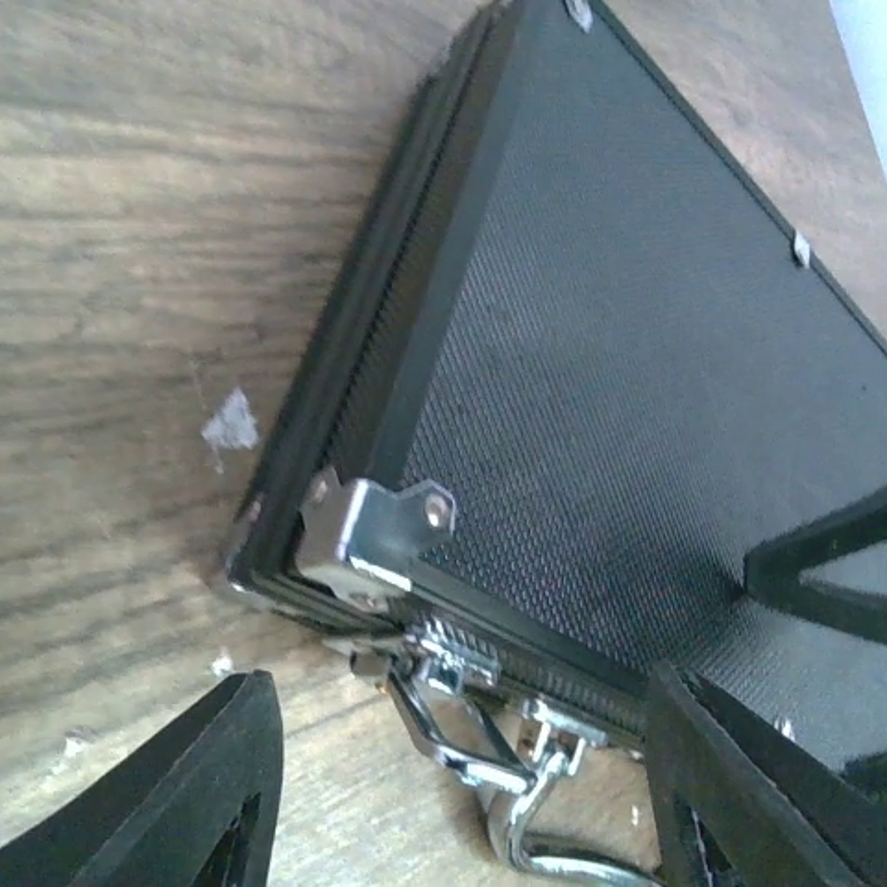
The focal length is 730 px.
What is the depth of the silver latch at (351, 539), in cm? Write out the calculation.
Physical size ≈ 2.3 cm
Endpoints: (304, 534), (427, 549)
Size in pixels = √((427 − 304)² + (549 − 534)²) = 124 px
Distance = focal length × physical size / size in pixels = 730 × 2.3 / 124 = 13.5 cm
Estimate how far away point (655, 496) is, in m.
0.187
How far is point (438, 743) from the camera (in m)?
0.159
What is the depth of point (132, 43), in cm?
18.9
